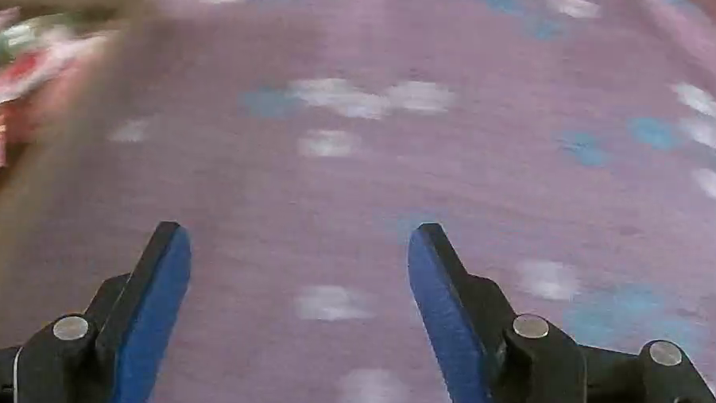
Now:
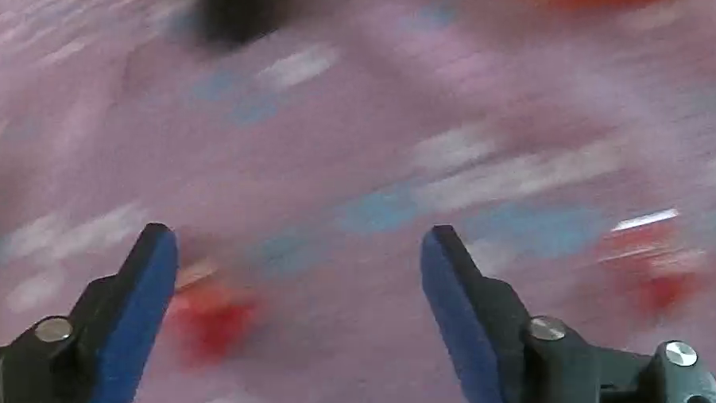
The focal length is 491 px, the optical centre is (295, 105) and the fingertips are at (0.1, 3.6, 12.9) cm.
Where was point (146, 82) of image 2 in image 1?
out of view
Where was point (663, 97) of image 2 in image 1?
out of view
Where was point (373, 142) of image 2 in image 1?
[649, 79]
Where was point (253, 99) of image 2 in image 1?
[545, 20]
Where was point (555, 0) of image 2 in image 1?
out of view
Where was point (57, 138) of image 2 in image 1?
[333, 10]
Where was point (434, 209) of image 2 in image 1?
[695, 140]
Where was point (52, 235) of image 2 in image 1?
[339, 97]
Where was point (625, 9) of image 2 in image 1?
out of view
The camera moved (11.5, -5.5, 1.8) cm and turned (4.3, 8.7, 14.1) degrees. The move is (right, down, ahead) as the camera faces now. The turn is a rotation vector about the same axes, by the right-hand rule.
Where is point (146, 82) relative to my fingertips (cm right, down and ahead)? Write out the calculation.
Same point in image 1: out of view, so can't triangulate
Depth by eye ≈ 29.4 cm
Right of the camera ≈ -9.2 cm
Down from the camera ≈ -1.4 cm
Offset = (right, down, depth) - fingertips = (-9.2, -1.4, 29.4) - (0.1, 3.6, 12.9) = (-9.3, -5.0, 16.5) cm
Is that point where the fingertips would close? no
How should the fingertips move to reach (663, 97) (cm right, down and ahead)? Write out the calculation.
Same point in image 1: out of view, so can't triangulate
Depth by eye ≈ 20.5 cm
Right of the camera ≈ 19.4 cm
Down from the camera ≈ -0.4 cm
Offset = (right, down, depth) - fingertips = (19.4, -0.4, 20.5) - (0.1, 3.6, 12.9) = (19.3, -4.0, 7.6) cm
Is that point where the fingertips would close? no
